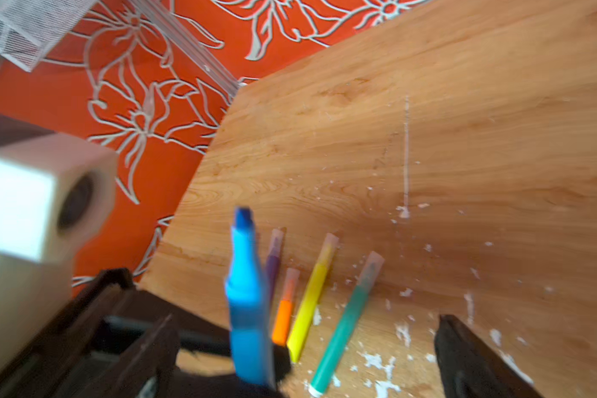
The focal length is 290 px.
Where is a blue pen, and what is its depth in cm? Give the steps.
Position in the image: (253, 293)
Edges: (227, 299), (268, 297)
Size in pixels = √((268 - 227)² + (299 - 297)²) = 41 px
Actual size ≈ 2.0 cm
Distance from the camera = focal length · actual size / size in pixels = 290 · 2.0 / 41 = 14.1 cm
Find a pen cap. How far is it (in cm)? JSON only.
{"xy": [375, 261], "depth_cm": 29.7}
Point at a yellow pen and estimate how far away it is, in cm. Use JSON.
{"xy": [301, 326], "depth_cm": 30.9}
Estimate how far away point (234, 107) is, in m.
0.796
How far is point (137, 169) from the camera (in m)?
0.672
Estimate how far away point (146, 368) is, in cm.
8.1
